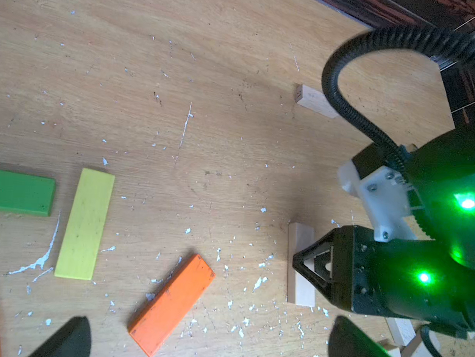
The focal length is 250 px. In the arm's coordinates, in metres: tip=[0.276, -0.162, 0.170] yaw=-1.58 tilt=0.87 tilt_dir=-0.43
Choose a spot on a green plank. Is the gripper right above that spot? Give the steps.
Green plank: pixel (6, 190)
Going straight down, the gripper lands at: (128, 294)
Error right in the image ~ -0.104 m
Error up in the image ~ 0.078 m
Image right, in the arm's axes = (cos(yaw), sin(yaw)) = (cos(-1.58), sin(-1.58)) = (-0.009, -1.000)
Image up, in the arm's axes = (-sin(yaw), cos(yaw)) = (1.000, -0.009)
Move = error right * image right + error up * image up = -0.104 * (-0.009, -1.000) + 0.078 * (1.000, -0.009) = (0.079, 0.103) m
Goal = tip + move = (0.276, -0.162) + (0.079, 0.103) = (0.355, -0.059) m
Distance to move = sqrt(0.079**2 + 0.103**2) = 0.130 m
Lined up (within 0.02 m)? 0.130 >= 0.02, so no
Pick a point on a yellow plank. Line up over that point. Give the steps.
Yellow plank: pixel (85, 224)
Going straight down, the gripper lands at: (128, 294)
Error right in the image ~ -0.044 m
Error up in the image ~ 0.057 m
Image right, in the arm's axes = (cos(yaw), sin(yaw)) = (cos(-1.58), sin(-1.58)) = (-0.009, -1.000)
Image up, in the arm's axes = (-sin(yaw), cos(yaw)) = (1.000, -0.009)
Move = error right * image right + error up * image up = -0.044 * (-0.009, -1.000) + 0.057 * (1.000, -0.009) = (0.057, 0.043) m
Goal = tip + move = (0.276, -0.162) + (0.057, 0.043) = (0.333, -0.119) m
Distance to move = sqrt(0.057**2 + 0.043**2) = 0.071 m
Lined up before moving (within 0.02 m)? 0.071 >= 0.02, so no
